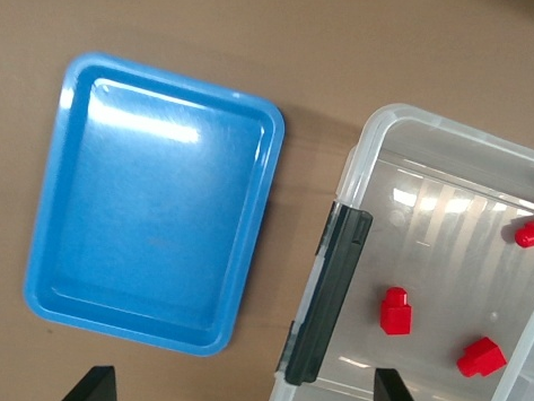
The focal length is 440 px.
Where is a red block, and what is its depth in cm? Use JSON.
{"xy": [395, 311], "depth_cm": 55.4}
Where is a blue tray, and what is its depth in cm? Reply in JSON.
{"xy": [150, 201], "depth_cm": 55.6}
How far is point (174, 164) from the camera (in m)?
0.550
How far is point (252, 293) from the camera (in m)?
0.583
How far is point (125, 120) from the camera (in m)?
0.539
